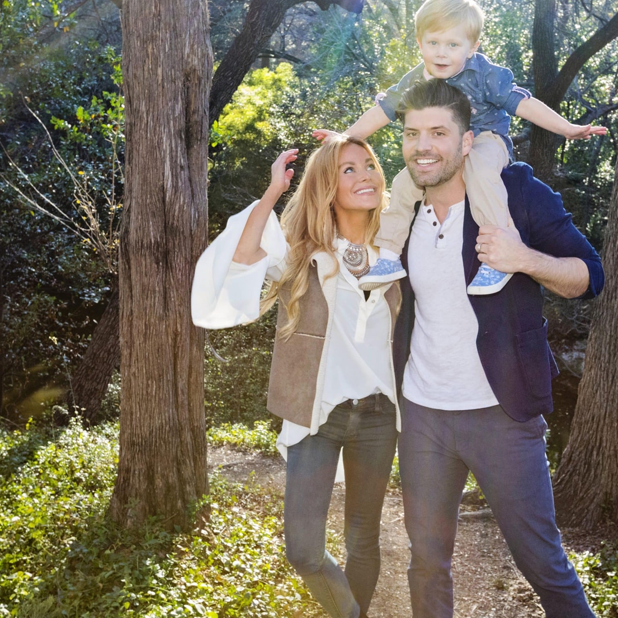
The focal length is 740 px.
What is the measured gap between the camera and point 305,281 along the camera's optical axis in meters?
3.06

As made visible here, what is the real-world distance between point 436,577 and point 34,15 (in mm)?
9455

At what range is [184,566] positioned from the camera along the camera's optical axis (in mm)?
4098

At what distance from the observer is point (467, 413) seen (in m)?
2.84

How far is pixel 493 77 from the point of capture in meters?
3.08

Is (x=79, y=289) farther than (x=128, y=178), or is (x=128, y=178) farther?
(x=79, y=289)

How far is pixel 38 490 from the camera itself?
5372 mm

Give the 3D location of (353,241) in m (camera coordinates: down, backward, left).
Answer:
(-0.29, -3.17, -0.19)

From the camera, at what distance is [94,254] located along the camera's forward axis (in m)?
12.0

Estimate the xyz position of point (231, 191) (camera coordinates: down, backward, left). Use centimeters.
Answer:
(-227, -1444, 149)

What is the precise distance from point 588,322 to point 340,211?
11.8 m

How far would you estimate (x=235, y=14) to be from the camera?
1821 centimetres

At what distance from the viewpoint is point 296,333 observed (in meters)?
3.05

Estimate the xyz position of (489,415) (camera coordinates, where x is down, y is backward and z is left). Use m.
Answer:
(0.41, -2.81, -0.69)

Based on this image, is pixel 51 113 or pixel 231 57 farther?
pixel 51 113

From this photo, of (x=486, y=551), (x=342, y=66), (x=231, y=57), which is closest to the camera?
(x=486, y=551)

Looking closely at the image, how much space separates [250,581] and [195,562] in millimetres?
376

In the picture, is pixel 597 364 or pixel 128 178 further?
pixel 597 364

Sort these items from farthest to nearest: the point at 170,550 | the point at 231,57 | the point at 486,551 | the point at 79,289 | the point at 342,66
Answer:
the point at 342,66 > the point at 79,289 > the point at 231,57 > the point at 486,551 > the point at 170,550

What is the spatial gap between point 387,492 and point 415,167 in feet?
17.4

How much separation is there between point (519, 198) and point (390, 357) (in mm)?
820

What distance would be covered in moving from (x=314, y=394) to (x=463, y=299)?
2.27 ft

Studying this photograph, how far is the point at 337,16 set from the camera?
53.0 feet
